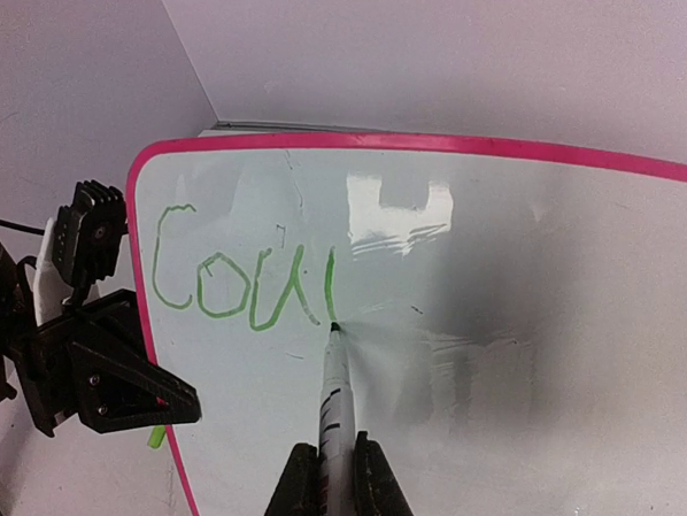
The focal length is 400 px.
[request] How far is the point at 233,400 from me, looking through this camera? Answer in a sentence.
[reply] The point at 233,400 lies at roughly 175 millimetres from the camera.
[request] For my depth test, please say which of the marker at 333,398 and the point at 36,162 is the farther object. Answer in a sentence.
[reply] Comparing how far the marker at 333,398 and the point at 36,162 are from the camera, the farther is the point at 36,162.
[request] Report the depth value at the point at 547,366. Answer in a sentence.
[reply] In this image, the depth of the point at 547,366 is roughly 126 millimetres.
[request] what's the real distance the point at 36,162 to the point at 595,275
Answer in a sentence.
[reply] The vector from the point at 36,162 to the point at 595,275 has a length of 641 millimetres.
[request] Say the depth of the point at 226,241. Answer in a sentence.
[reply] The camera depth at the point at 226,241 is 156 millimetres.
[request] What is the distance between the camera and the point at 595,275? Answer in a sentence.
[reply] The range from the camera to the point at 595,275 is 115 millimetres.
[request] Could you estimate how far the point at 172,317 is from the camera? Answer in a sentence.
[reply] The range from the camera to the point at 172,317 is 175 millimetres.
